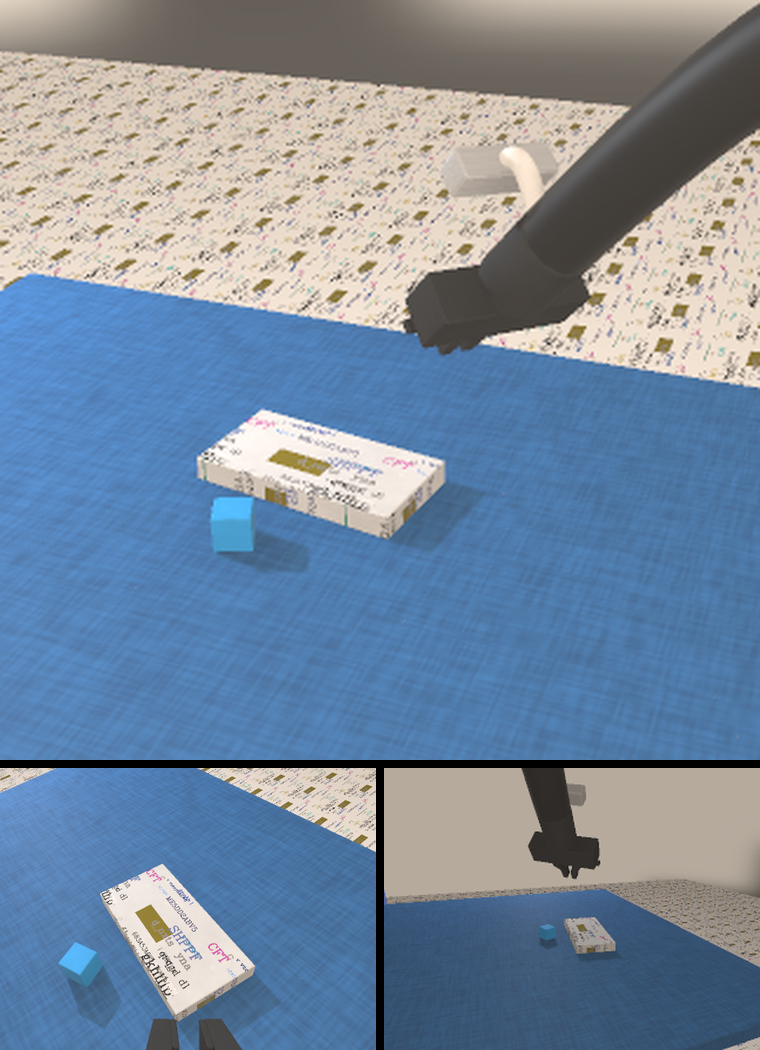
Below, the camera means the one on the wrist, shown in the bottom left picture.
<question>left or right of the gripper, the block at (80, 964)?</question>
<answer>Left, I think.</answer>
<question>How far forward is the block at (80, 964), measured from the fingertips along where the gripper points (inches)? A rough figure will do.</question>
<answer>The block at (80, 964): 9 in.</answer>
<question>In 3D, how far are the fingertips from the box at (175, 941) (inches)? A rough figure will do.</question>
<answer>9 in in a straight line.</answer>
